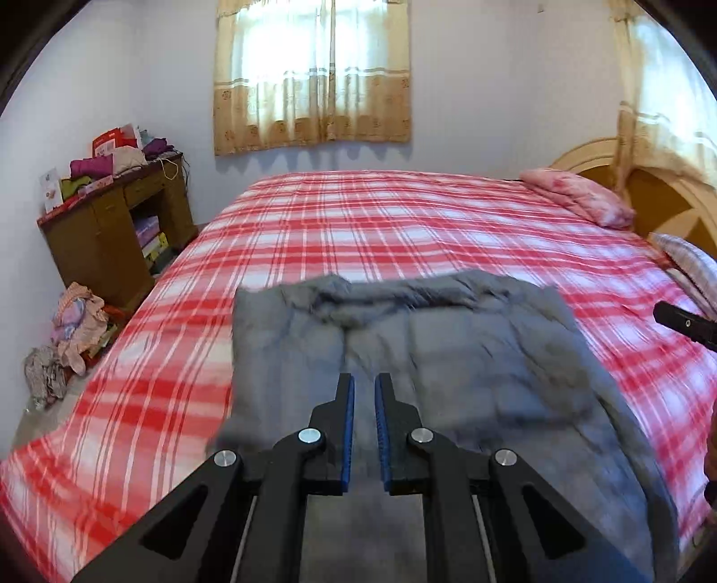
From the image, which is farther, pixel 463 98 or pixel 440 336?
pixel 463 98

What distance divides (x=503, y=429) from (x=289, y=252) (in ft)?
1.428

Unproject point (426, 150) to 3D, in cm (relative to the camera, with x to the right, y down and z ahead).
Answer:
(50.0, -121.1, 184.6)

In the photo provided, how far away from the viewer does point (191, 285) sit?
0.404 meters

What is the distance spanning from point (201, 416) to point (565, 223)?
108.8cm

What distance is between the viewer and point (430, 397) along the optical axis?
9.16 inches

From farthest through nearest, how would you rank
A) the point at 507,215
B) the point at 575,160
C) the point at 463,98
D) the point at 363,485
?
1. the point at 463,98
2. the point at 575,160
3. the point at 507,215
4. the point at 363,485

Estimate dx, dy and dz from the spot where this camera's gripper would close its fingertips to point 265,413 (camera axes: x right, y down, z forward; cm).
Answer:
(-7.8, 5.0, 7.5)

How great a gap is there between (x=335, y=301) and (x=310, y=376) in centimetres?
11.6

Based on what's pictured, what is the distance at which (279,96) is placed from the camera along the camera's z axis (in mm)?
1459

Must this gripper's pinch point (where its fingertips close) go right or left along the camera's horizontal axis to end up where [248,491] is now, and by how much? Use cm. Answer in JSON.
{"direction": "left", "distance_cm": 3.0}

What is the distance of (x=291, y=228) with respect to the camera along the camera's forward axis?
0.582 metres

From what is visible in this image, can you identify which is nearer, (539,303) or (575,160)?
(539,303)

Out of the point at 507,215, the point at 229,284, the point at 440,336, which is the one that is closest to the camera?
the point at 440,336

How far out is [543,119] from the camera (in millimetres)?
1341

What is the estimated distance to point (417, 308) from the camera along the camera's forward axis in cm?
33.6

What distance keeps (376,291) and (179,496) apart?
32.3 cm

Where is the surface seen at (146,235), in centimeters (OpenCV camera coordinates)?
(-138.8, -47.4, 134.6)

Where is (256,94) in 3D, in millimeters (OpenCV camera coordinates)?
(-737, -1508, 1417)

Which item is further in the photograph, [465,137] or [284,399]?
[465,137]

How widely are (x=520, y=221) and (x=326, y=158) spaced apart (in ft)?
5.255

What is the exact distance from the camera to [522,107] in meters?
1.517

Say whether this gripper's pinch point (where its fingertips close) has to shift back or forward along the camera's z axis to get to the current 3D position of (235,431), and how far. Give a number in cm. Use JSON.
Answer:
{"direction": "forward", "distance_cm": 5.6}

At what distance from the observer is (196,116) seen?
142.8cm

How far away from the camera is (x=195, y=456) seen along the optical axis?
19.3 cm

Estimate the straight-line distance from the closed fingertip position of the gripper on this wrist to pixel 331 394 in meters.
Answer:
0.112

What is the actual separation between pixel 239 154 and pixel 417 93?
4.593 ft
